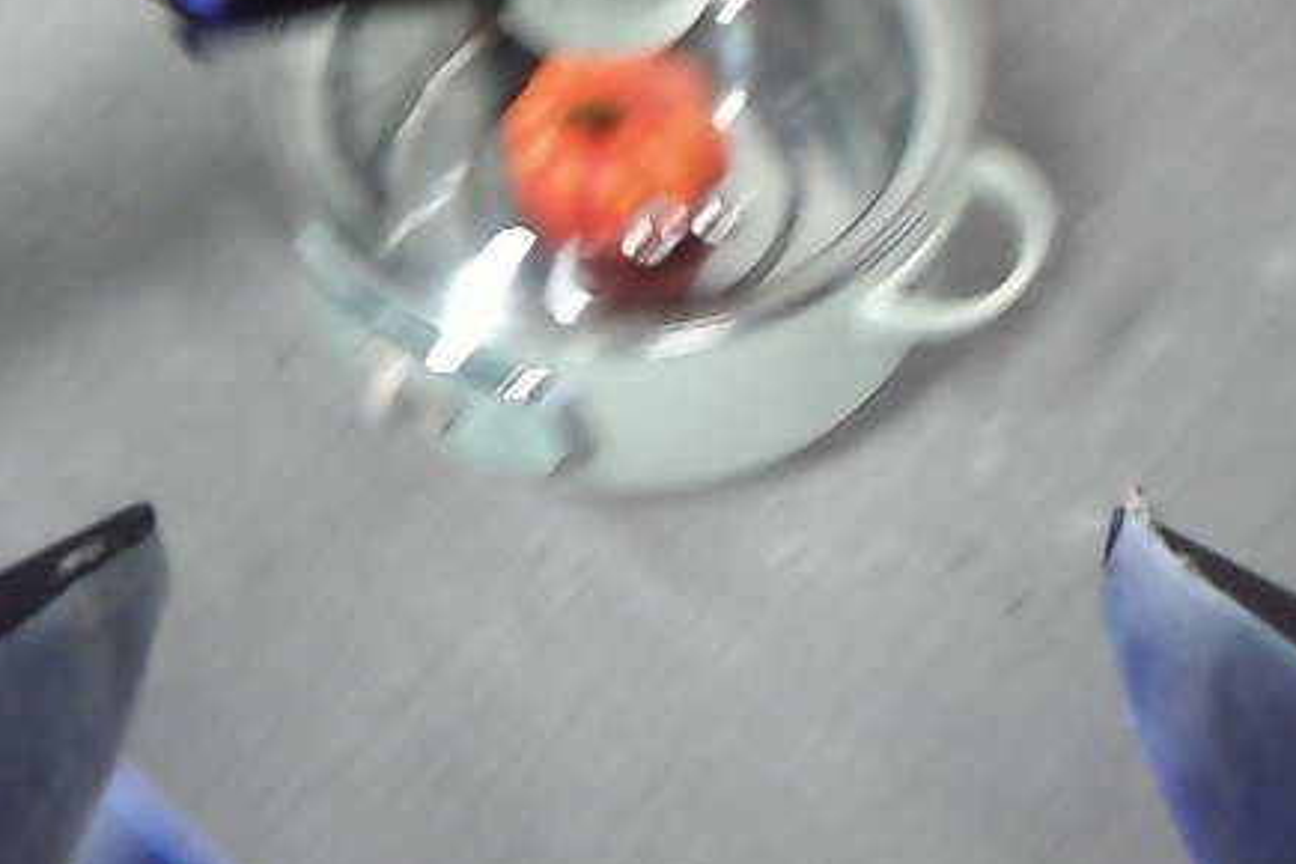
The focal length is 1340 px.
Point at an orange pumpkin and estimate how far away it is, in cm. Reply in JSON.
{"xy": [612, 138], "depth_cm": 46.8}
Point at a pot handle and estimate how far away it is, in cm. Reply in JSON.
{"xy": [996, 180], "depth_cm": 43.6}
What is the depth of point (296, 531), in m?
0.512
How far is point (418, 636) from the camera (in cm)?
49.0
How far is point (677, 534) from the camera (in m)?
0.504
